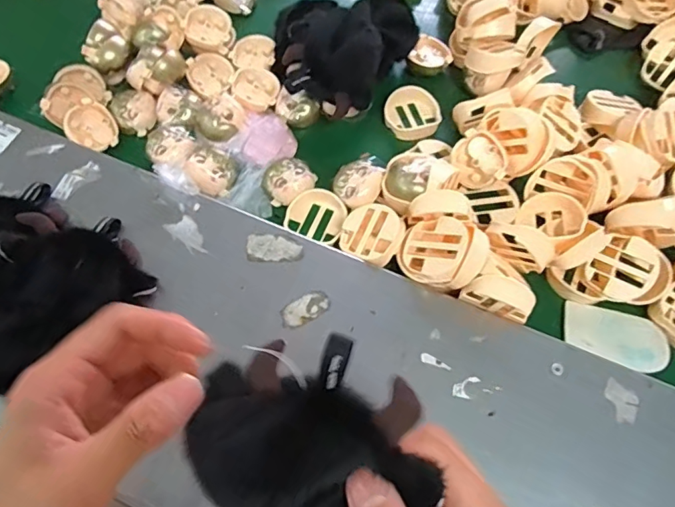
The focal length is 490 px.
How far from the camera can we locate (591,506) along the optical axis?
342mm

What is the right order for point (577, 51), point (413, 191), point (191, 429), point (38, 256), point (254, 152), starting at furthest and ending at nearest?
point (577, 51) > point (254, 152) > point (413, 191) > point (38, 256) > point (191, 429)

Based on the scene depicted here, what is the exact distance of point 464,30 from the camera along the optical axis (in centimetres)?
52.3

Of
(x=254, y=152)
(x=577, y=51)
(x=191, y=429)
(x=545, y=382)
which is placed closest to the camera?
(x=191, y=429)

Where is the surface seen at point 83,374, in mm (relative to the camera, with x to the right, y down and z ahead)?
(-115, 54, 209)

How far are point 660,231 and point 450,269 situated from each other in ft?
0.610

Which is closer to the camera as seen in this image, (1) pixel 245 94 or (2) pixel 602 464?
(2) pixel 602 464

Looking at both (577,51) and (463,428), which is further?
(577,51)

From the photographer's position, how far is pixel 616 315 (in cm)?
43.3

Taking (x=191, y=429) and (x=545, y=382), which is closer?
(x=191, y=429)

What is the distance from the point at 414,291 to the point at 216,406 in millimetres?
232

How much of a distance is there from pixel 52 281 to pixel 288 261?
180mm

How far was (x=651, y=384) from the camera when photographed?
388 mm

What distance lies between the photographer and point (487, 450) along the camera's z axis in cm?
35.5

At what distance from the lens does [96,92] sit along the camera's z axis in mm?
479

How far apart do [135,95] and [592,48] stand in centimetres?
49.6

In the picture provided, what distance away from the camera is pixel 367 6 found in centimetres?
50.9

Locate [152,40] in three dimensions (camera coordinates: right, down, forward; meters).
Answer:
(-0.190, -0.217, 0.495)

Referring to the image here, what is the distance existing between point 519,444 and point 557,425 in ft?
0.111

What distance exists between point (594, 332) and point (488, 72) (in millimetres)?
271

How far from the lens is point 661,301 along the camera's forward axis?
427 mm

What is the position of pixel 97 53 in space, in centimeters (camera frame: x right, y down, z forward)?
(-24.3, -20.1, 48.3)

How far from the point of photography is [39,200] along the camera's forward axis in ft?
1.352
